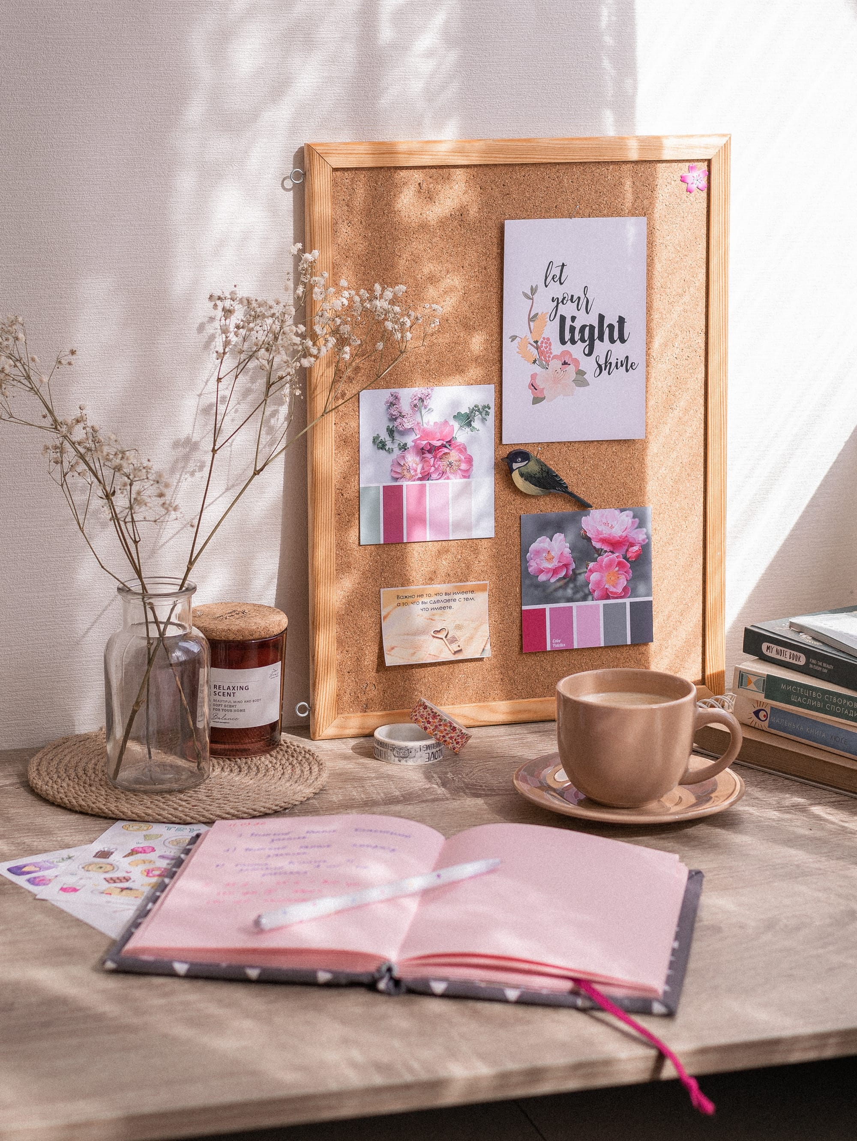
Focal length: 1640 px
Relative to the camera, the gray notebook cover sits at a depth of 0.822 m.
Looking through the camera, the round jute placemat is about 1.027 m away.
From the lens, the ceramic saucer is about 1.008 m away.
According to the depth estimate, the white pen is 0.870 m from the camera.
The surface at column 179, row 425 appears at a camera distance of 1.160 m.
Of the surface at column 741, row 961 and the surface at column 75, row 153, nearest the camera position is the surface at column 741, row 961.
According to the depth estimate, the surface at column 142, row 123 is 1.115 m from the camera.
